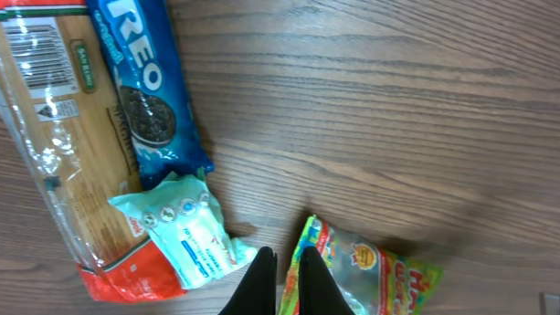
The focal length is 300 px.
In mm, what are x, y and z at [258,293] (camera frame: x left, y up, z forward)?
(5, -30, 66)

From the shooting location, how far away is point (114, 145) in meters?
0.219

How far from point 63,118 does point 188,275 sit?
0.511 feet

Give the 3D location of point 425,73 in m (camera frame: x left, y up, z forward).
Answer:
(-0.126, 0.073, 0.253)

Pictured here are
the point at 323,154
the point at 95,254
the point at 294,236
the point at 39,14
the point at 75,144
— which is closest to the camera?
the point at 39,14

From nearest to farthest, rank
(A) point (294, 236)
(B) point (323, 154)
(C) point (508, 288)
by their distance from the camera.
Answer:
(B) point (323, 154) < (A) point (294, 236) < (C) point (508, 288)

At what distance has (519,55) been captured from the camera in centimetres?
25.5

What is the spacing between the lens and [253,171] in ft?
0.896

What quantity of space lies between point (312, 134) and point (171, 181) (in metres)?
0.124

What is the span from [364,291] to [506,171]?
0.638 ft

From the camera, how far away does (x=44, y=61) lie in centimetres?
17.6

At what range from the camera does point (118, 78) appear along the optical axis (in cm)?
19.7

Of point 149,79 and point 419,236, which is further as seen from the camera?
point 419,236

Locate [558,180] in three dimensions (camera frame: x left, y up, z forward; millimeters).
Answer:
(-305, -25, 316)

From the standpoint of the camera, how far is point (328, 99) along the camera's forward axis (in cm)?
25.4

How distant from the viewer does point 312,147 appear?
0.270m

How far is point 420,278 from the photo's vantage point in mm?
307

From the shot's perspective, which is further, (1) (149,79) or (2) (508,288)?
(2) (508,288)

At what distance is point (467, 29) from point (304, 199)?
20.3cm

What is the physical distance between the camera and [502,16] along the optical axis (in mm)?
240

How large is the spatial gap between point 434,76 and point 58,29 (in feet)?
0.907

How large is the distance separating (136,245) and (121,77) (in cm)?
13.8

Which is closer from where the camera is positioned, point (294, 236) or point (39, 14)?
point (39, 14)
